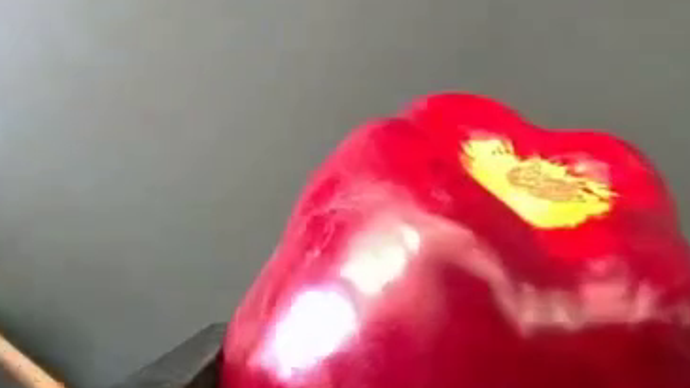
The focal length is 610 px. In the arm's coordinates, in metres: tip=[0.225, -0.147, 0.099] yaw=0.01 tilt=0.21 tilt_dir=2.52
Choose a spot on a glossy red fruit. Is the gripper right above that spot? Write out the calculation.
Glossy red fruit: pixel (465, 337)
Where the gripper would land: (428, 350)
Error right in the image ≈ 0.007 m
Error up in the image ≈ 0.019 m
Image right, in the arm's axes = (cos(yaw), sin(yaw)) = (cos(0.01), sin(0.01)) = (1.000, 0.010)
Image up, in the arm's axes = (-sin(yaw), cos(yaw)) = (-0.010, 1.000)
Move = error right * image right + error up * image up = 0.007 * (1.000, 0.010) + 0.019 * (-0.010, 1.000) = (0.007, 0.019) m
New position = tip + move = (0.225, -0.147) + (0.007, 0.019) = (0.232, -0.128) m
Distance to move = sqrt(0.007^2 + 0.019^2) = 0.02025 m
Lined up (within 0.02 m)? 0.02025 >= 0.02, so no
